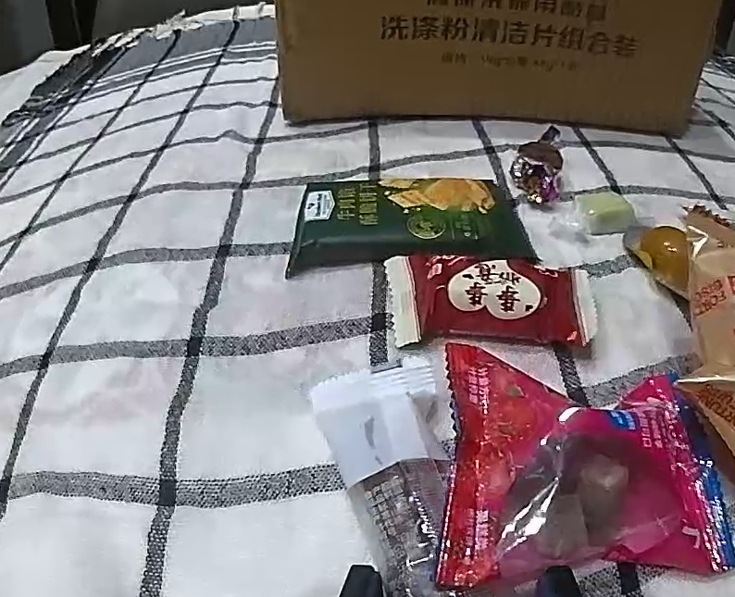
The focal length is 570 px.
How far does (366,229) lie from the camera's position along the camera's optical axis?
0.20 m

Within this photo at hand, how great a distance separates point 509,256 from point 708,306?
3.11 inches

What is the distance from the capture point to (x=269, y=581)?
119 millimetres

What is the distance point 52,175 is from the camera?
0.994ft

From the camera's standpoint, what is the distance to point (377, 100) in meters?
0.30

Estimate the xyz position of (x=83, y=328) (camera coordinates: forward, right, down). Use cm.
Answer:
(19.3, -10.5, 0.5)

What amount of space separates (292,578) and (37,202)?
0.26 m

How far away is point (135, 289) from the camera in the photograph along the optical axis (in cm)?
20.7

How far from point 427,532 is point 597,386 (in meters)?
0.08

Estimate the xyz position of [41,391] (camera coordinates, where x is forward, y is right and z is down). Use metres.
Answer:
(0.172, -0.113, 0.025)

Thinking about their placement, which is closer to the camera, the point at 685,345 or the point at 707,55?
the point at 685,345

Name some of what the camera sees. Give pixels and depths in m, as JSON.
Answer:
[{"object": "red packet", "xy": [494, 294], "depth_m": 0.165}, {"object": "pink packet", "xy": [578, 492], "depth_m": 0.111}, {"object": "checked tablecloth", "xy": [48, 456], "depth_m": 0.151}, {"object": "green packet", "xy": [409, 221], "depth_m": 0.208}]

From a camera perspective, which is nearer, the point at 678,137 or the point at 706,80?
the point at 678,137

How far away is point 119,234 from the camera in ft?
0.78

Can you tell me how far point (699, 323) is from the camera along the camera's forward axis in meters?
0.14

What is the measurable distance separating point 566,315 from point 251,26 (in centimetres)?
49.3

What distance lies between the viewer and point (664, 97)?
0.28 m

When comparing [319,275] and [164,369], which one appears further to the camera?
[319,275]
